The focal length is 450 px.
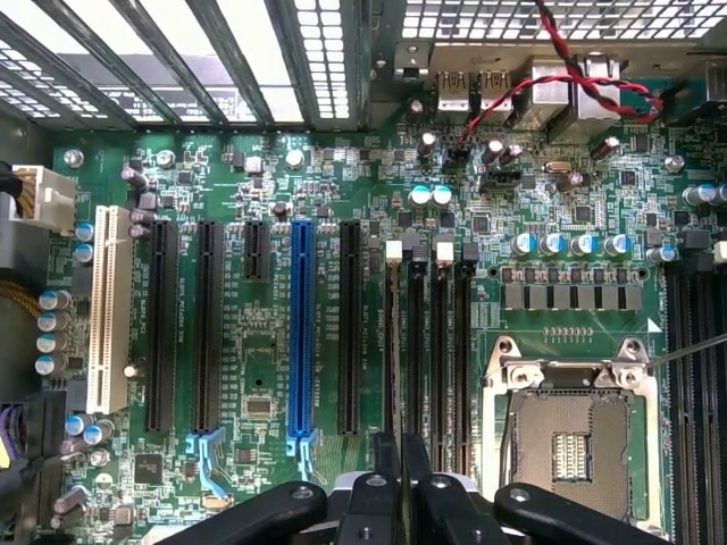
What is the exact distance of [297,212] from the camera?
20.1cm

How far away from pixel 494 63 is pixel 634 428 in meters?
0.167

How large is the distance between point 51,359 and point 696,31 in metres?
0.284

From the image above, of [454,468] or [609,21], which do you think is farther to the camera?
[454,468]

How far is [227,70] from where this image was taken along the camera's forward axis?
152 mm

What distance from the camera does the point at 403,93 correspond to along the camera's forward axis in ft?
0.651

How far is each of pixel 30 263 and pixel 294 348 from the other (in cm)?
12.2

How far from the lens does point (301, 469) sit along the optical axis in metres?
0.181

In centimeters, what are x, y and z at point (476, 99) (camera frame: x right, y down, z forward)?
(5.0, -7.8, 19.3)

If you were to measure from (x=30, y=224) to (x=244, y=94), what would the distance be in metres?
0.104

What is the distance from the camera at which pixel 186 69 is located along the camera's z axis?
0.501 feet

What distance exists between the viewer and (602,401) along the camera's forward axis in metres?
0.193

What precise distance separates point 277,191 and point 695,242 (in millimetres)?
186

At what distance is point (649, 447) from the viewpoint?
0.193m

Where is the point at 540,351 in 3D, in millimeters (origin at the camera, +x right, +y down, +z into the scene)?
(78, 32, 196)

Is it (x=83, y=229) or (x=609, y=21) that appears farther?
(x=83, y=229)

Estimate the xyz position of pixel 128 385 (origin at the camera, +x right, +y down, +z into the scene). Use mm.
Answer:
(-102, 47, 194)

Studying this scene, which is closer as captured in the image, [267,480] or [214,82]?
[214,82]

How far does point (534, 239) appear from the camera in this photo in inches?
7.61

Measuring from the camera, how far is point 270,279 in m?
0.199

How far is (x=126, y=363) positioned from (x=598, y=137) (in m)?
0.231
